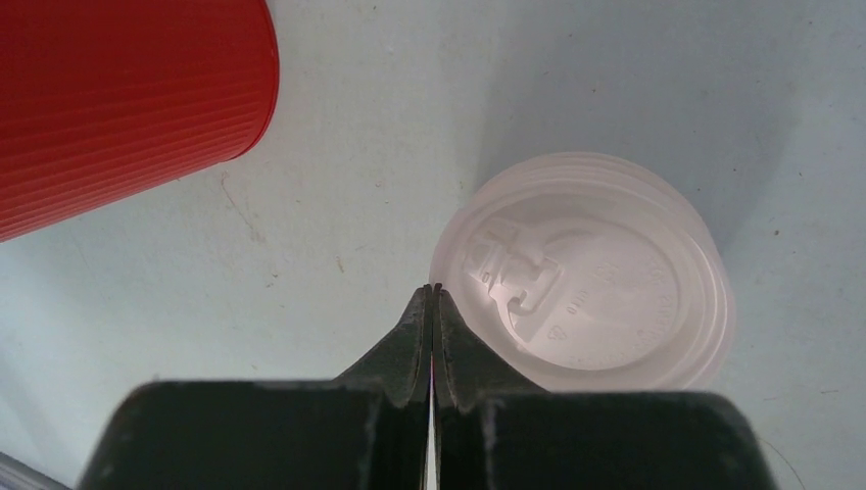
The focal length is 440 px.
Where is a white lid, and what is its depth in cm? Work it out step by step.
Location: (575, 265)
Edges: (431, 272), (723, 272)
Apparent size = 723 - 431 = 292 px
Real size ~ 9.4 cm
Distance = focal length * real size / apparent size = 440 * 9.4 / 292 = 14.2 cm
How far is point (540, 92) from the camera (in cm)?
15.1
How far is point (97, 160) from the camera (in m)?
0.13
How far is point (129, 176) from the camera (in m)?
0.15
